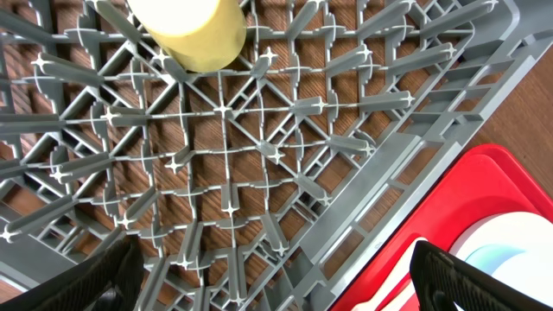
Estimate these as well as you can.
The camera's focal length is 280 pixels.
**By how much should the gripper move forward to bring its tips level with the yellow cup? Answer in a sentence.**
The approach depth from the fingertips to the yellow cup is about 11.4 centimetres.

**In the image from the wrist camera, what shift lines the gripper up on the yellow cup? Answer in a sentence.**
The end effector points straight at the yellow cup after shifting 4.8 centimetres left and 6.8 centimetres up.

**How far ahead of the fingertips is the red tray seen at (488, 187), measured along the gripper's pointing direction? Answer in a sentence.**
Counting only the direction the gripper points, the red tray is ahead of the jaw tips by 23.5 centimetres.

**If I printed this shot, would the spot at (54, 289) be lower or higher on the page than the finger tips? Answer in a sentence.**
The spot at (54, 289) is lower in the shot.

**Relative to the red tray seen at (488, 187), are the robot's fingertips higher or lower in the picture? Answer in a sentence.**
The robot's fingertips are lower in the picture.

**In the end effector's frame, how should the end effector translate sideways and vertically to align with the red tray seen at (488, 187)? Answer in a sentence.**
To center the red tray seen at (488, 187) on the tool axis, the gripper moves 27.4 centimetres right and 12.2 centimetres down.

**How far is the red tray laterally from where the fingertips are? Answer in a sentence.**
The sideways correction needed to align the end effector with the red tray is 27.4 centimetres right.

